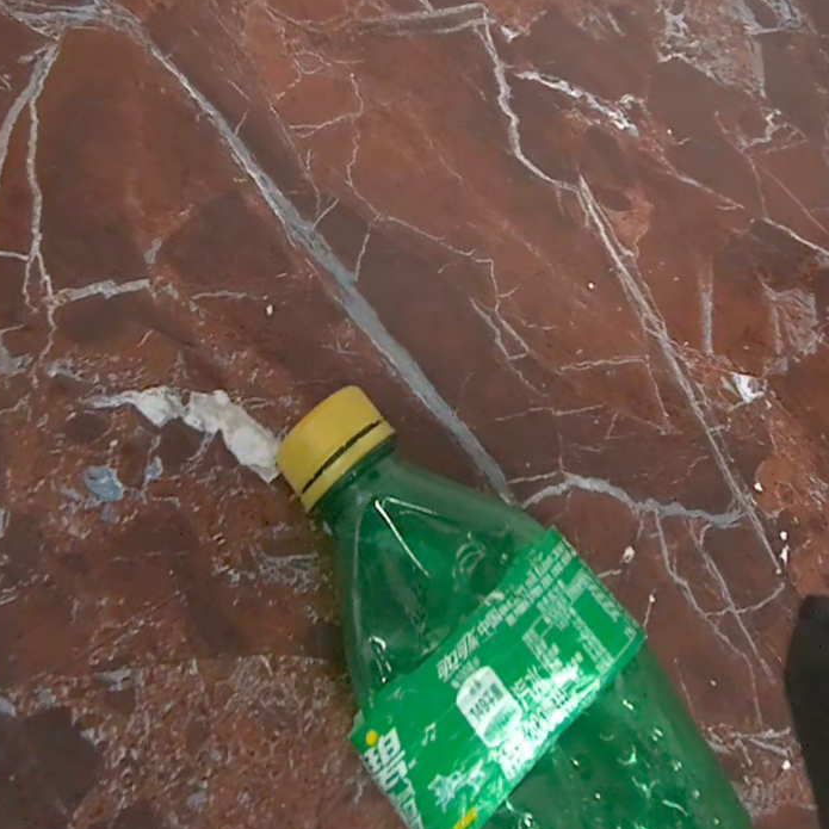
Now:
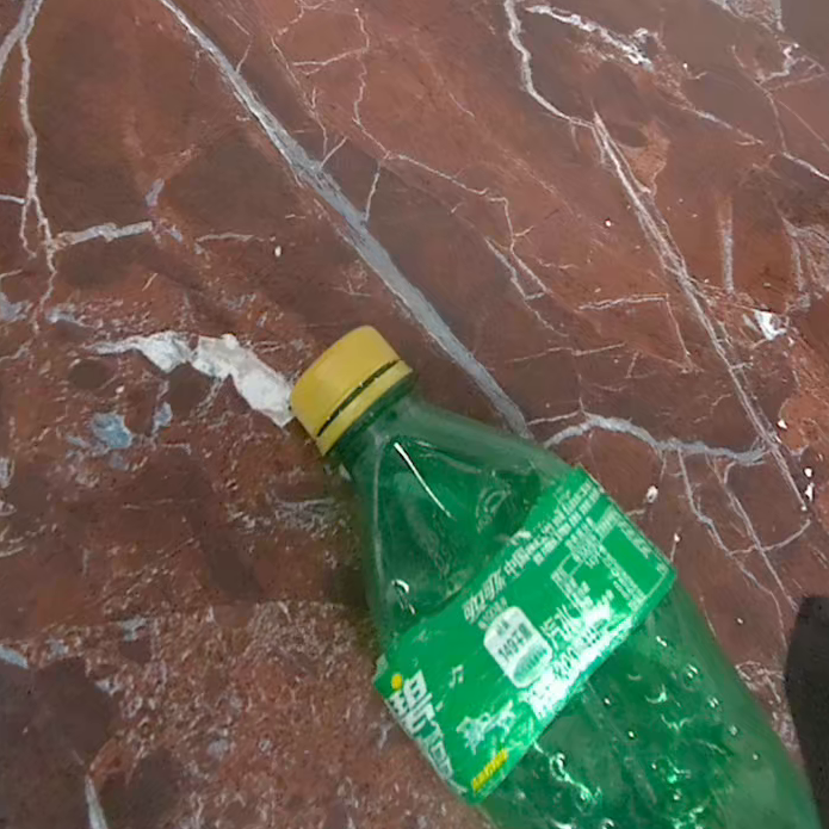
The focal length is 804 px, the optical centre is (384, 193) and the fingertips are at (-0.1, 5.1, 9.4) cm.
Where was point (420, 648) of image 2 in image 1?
[395, 705]
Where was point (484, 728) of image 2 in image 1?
[455, 786]
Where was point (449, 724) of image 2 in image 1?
[420, 782]
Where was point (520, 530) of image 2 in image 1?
[494, 590]
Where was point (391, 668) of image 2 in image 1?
[367, 724]
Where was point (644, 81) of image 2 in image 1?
[629, 146]
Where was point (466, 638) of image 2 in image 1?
[440, 697]
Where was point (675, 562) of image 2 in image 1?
[647, 624]
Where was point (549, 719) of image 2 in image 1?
[518, 779]
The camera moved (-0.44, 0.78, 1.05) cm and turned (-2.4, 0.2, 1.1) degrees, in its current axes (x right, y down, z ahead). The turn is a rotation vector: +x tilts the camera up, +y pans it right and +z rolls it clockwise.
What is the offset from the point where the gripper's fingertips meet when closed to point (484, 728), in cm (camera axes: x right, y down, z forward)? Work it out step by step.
Same point in image 1: (455, 786)
Lens distortion: small, but non-square pixels can throw off triangulation
Estimated depth ≈ 17.5 cm
Right of the camera ≈ 2.2 cm
Down from the camera ≈ 10.9 cm
From the fingertips = (right, down, depth) − fingertips = (2.2, 10.9, 17.5) − (-0.1, 5.1, 9.4) = (2.3, 5.8, 8.1) cm
Would closing now pinch that exact spot? no
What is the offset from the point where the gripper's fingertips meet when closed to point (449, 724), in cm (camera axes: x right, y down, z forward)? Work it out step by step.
Same point in image 1: (420, 782)
Lens distortion: small, but non-square pixels can throw off triangulation
Estimated depth ≈ 17.6 cm
Right of the camera ≈ 1.4 cm
Down from the camera ≈ 10.9 cm
From the fingertips = (right, down, depth) − fingertips = (1.4, 10.9, 17.6) − (-0.1, 5.1, 9.4) = (1.5, 5.8, 8.2) cm
Would closing now pinch that exact spot? no
